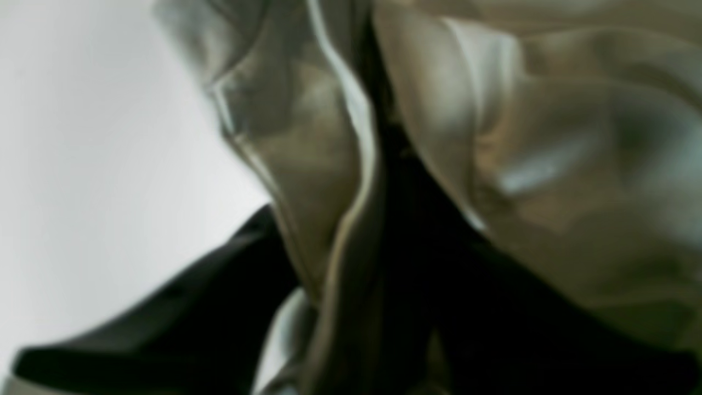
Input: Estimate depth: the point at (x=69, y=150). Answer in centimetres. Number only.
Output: 16.8
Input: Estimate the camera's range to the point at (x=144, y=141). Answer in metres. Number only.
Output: 0.151
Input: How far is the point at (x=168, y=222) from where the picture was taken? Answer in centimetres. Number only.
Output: 15.7
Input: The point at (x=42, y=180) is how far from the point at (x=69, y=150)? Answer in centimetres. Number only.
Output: 3.5
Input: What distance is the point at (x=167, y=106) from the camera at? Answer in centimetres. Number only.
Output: 14.4
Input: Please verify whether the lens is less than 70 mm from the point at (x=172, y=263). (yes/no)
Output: No.
